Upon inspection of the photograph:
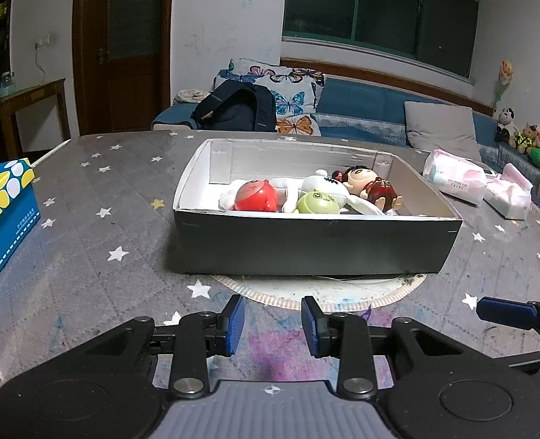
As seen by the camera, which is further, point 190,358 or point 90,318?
point 90,318

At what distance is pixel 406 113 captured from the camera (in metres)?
1.802

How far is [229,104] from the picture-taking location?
1.294 m

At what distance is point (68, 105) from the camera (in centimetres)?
186.9

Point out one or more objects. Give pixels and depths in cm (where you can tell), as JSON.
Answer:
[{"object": "sofa", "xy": [370, 105], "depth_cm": 182.3}, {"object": "red-dressed doll", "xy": [370, 187], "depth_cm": 34.0}, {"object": "round mat", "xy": [310, 289]}, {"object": "red round toy", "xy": [255, 196], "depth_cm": 30.2}, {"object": "dark cardboard box", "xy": [310, 246], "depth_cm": 24.7}, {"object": "green round toy", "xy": [318, 203], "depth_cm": 29.0}]

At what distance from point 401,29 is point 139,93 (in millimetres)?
2460

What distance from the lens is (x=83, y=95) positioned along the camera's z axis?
1.847 meters

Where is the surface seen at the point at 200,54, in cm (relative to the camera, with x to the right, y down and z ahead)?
(-49.3, -117.3, 177.4)

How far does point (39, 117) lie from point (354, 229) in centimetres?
284.0

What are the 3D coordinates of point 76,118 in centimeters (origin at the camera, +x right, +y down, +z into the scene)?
(-162.8, -87.2, 194.7)

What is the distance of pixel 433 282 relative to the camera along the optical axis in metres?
0.272

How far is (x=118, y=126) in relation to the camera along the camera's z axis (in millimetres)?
2188

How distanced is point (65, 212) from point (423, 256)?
1.485 feet

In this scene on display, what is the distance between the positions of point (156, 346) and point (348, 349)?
6.3 centimetres

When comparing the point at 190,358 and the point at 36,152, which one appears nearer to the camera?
the point at 190,358

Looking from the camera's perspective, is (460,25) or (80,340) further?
(460,25)

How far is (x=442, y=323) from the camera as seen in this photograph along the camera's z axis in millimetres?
226

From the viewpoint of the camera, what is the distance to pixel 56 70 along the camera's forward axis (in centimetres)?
167.9
